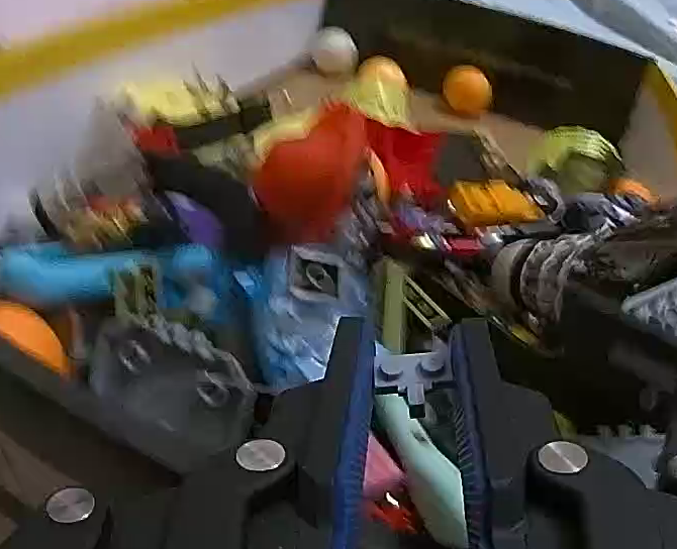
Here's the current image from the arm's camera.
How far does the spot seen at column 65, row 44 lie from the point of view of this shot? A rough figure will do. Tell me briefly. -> Somewhere near 0.28 meters.
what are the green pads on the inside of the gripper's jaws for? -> the pads are blue, not green; probably for grip
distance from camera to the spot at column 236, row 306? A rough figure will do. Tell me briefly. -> 0.18 meters, roughly.
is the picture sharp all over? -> no, much of the pile of stuff is smeared by motion blur.
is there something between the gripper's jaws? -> yes, there's a small grey piece with round studs between them.
